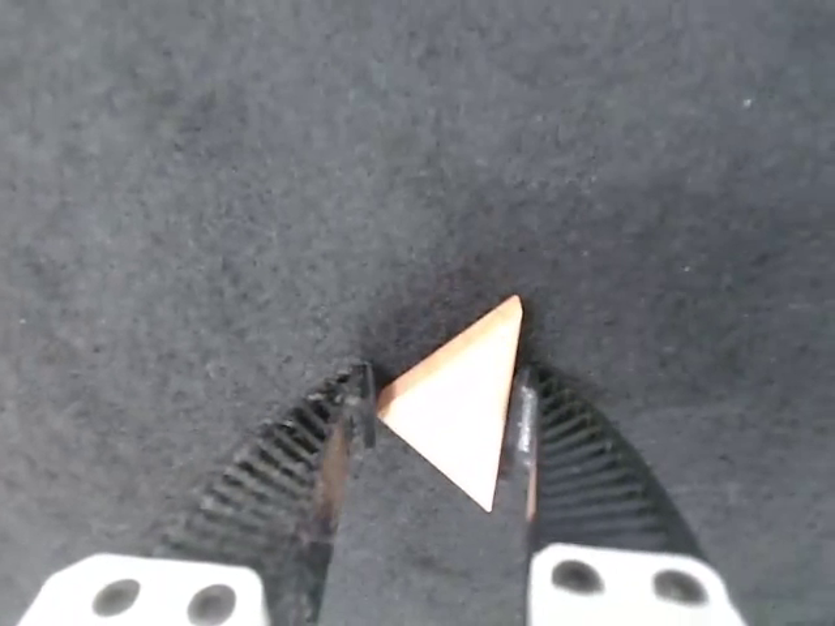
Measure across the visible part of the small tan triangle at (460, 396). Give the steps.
True size ≈ 2.3 cm
Opposite edges: (389, 385), (508, 404)
Apparent size = √((508 - 389)² + (404 - 385)²) = 121 px
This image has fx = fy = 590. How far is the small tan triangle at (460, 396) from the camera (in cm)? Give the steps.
Distance = focal length × true size / apparent size = 590 × 2.3 / 121 = 11.2 cm
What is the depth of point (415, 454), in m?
0.126
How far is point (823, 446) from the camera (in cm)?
12.0
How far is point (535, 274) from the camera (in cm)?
10.5
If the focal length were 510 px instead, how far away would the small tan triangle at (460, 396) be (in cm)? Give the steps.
Distance = focal length × true size / apparent size = 510 × 2.3 / 121 = 9.7 cm
